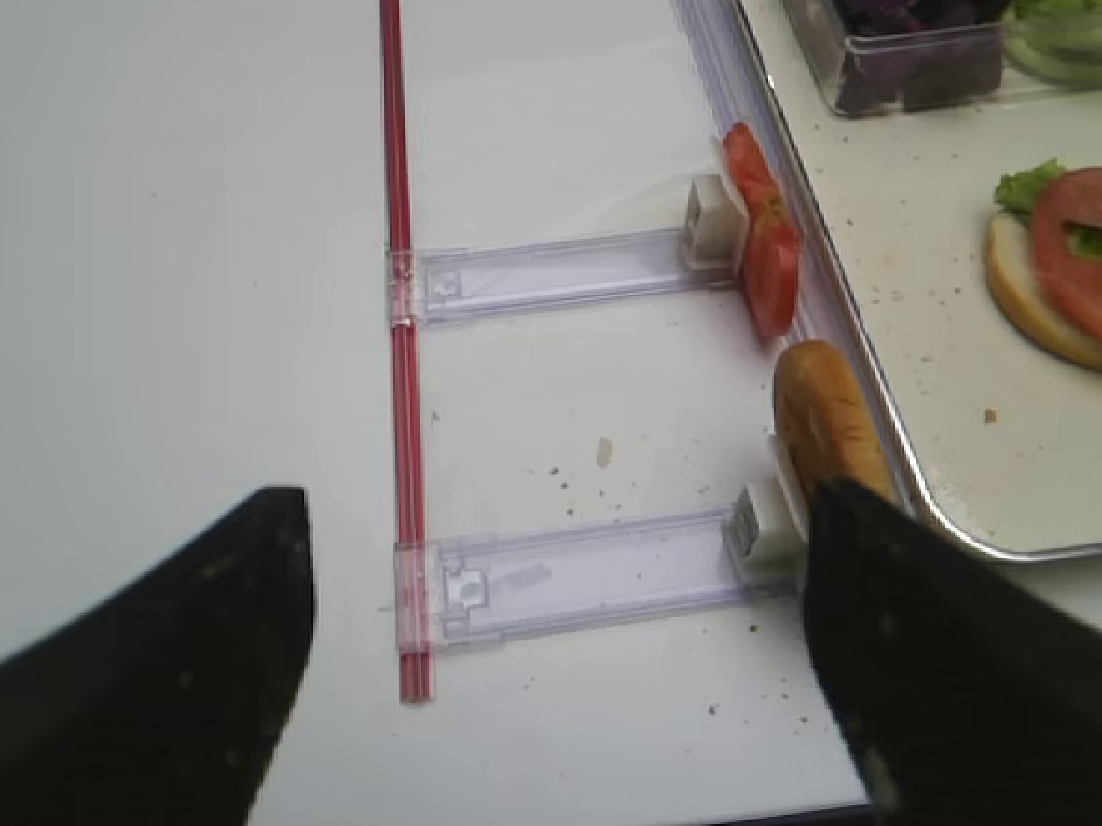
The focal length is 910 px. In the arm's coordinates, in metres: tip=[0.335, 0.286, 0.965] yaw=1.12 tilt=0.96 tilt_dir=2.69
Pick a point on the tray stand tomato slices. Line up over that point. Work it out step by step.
Tray stand tomato slices: pixel (765, 248)
Where the gripper would land: (552, 781)
Offset right in the image ≈ 0.086 m
Offset up in the image ≈ 0.181 m
Image right, in the arm's axes = (cos(yaw), sin(yaw)) = (cos(1.12), sin(1.12)) = (0.436, 0.900)
Image up, in the arm's axes = (-sin(yaw), cos(yaw)) = (-0.900, 0.436)
Move = offset right × image right + offset up × image up = 0.086 × (0.436, 0.900) + 0.181 × (-0.900, 0.436) = (-0.125, 0.156) m
Target = tip + move = (0.335, 0.286) + (-0.125, 0.156) = (0.210, 0.442) m
Length of the move = √((-0.125)² + 0.156²) = 0.200 m
Lined up already (within 0.02 m)? 0.200 ≥ 0.02, so no
